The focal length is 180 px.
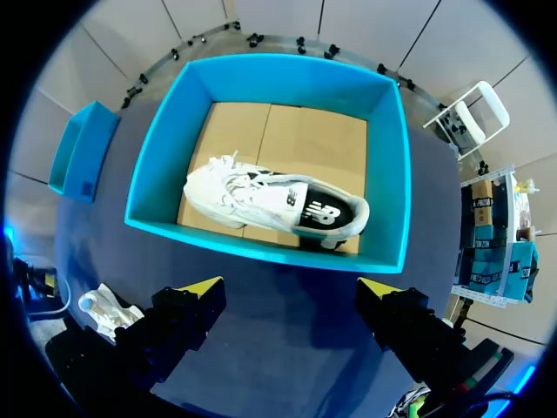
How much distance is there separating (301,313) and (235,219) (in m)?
0.210

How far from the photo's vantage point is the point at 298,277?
12.37 inches

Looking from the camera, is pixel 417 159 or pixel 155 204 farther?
pixel 417 159

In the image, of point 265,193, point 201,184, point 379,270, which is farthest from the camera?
point 201,184

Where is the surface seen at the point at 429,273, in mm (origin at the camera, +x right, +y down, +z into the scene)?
(318, 137, 316)

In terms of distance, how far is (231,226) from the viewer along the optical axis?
29.5 cm

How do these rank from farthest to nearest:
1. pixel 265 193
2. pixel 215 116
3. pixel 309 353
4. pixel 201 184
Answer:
pixel 215 116, pixel 309 353, pixel 201 184, pixel 265 193

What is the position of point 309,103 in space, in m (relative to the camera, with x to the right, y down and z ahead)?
(0.038, -0.228, 0.327)

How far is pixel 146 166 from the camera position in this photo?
20.5 centimetres

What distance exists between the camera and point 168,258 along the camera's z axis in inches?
12.32

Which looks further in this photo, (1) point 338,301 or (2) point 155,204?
(1) point 338,301

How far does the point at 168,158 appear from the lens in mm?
255

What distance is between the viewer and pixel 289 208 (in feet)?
0.719

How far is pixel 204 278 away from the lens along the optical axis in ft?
1.019

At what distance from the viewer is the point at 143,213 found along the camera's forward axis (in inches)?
8.43

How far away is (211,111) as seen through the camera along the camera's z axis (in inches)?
13.31

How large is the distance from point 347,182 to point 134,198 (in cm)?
36.0

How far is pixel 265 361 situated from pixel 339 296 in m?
0.215

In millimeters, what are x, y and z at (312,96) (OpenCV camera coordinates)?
(41, -230, 303)

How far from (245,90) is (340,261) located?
35.3cm

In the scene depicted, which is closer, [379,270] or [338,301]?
[379,270]

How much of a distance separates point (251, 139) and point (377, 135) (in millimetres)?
239

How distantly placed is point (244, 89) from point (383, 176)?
1.009 ft
